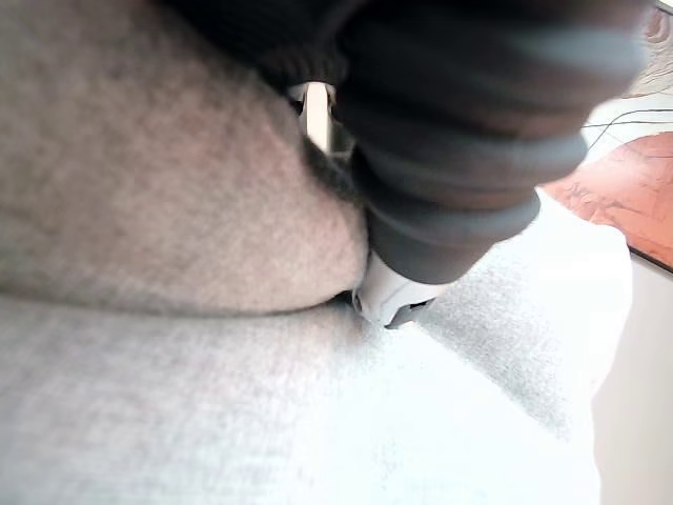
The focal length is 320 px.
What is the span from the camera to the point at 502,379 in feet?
0.379

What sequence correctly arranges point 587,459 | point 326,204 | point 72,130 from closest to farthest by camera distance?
point 72,130 → point 326,204 → point 587,459

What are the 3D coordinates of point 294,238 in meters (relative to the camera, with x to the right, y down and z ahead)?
(-0.012, -0.006, 0.075)

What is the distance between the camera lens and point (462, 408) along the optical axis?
111mm

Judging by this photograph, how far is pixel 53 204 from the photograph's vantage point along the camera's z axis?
53 mm

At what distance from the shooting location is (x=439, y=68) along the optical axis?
0.052 metres

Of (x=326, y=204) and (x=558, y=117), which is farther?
(x=326, y=204)

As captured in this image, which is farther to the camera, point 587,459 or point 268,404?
point 587,459

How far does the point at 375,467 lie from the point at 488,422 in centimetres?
4.5

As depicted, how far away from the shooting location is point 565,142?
5.8cm

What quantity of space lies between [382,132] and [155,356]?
65 mm

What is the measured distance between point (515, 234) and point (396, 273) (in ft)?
0.094

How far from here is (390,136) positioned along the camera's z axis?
0.061 meters

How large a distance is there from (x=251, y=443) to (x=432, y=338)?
7.0 centimetres

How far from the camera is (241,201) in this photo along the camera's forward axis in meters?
0.067

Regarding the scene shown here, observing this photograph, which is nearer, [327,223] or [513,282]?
[327,223]

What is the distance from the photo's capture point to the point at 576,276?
0.135m

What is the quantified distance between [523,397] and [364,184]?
0.321ft

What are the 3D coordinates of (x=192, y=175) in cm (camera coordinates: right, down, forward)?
(-2.9, -1.7, 6.1)

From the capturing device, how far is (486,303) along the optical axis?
12.0 centimetres

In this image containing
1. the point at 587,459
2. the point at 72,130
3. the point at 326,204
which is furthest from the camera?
the point at 587,459

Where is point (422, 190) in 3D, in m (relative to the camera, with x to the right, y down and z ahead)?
(0.016, -0.015, 0.067)

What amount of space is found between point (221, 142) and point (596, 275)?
15.6cm
